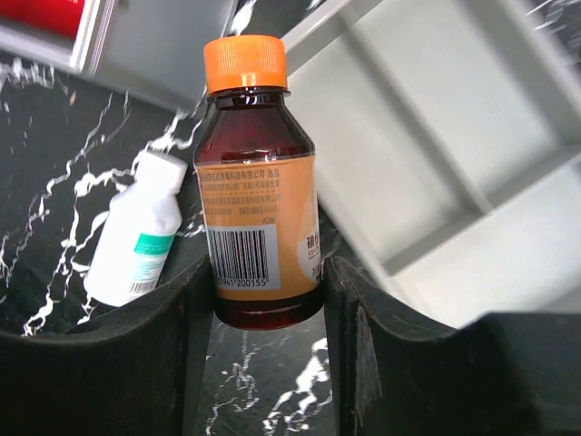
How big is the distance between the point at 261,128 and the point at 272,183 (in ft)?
0.059

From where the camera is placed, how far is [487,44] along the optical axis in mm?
213

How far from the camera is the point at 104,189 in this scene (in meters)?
0.265

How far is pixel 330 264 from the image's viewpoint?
0.421ft

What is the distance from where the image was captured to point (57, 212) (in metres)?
0.273

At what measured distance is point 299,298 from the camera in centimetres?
12.4

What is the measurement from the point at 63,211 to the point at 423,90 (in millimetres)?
273

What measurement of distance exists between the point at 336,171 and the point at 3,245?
10.69 inches

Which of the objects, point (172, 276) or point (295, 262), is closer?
point (295, 262)

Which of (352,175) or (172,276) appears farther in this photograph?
(172,276)

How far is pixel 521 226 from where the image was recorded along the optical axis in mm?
223

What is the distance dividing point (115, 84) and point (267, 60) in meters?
0.077

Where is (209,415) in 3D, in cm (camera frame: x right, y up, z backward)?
(-6.4, -15.1, -27.5)

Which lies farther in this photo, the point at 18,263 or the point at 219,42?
the point at 18,263

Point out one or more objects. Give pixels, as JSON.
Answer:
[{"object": "brown glass bottle", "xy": [259, 209]}]

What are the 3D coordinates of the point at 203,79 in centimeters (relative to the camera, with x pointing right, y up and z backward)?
(-5.6, 9.1, -22.9)

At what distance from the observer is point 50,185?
0.271 m

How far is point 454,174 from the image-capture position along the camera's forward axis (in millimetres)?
208
